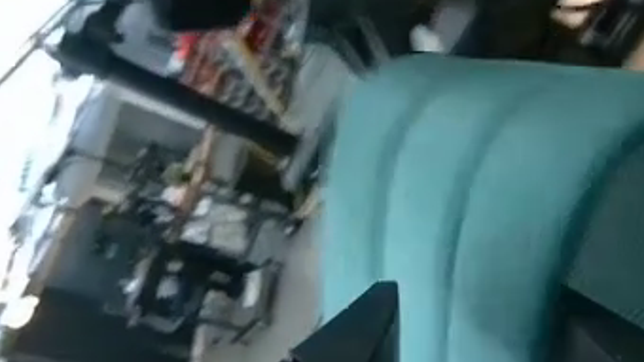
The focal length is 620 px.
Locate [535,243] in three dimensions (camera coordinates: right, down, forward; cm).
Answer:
(3.4, 1.0, 9.3)

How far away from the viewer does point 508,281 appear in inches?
3.84

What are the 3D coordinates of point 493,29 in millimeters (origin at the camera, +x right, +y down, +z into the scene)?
(55, -48, 191)

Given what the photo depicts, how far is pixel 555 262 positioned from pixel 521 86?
1.55 inches

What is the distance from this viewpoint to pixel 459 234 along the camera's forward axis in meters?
0.110

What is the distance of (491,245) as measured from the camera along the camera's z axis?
0.102 meters

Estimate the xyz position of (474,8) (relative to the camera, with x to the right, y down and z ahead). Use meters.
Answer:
(0.049, -0.055, 0.191)

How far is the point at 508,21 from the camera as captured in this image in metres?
0.192

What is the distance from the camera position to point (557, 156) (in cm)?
9.5

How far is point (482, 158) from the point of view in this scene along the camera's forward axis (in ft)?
0.356

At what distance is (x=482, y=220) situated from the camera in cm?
10.5

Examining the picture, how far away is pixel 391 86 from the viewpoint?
145 mm

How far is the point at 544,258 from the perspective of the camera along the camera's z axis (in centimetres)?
9.1
